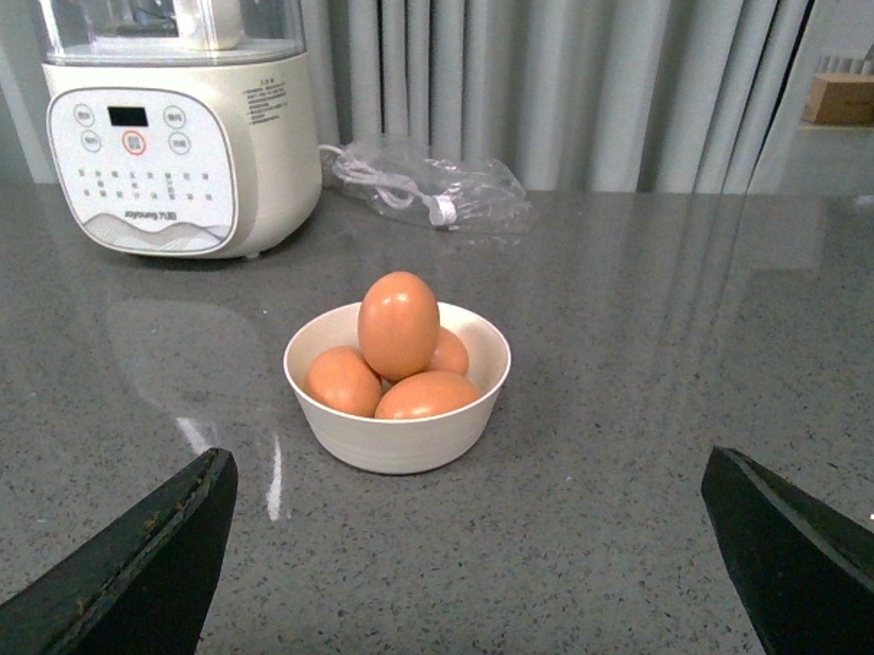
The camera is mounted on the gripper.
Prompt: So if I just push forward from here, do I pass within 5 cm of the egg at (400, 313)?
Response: nope

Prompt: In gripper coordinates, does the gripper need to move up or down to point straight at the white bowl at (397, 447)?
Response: down

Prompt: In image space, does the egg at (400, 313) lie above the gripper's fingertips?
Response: yep

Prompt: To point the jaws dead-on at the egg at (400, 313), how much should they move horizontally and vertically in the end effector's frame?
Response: left by 1.5 cm / down by 6.4 cm

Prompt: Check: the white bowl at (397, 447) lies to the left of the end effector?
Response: yep

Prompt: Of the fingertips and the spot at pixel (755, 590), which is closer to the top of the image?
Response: the fingertips

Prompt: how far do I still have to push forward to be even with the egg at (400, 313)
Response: approx. 17.8 cm

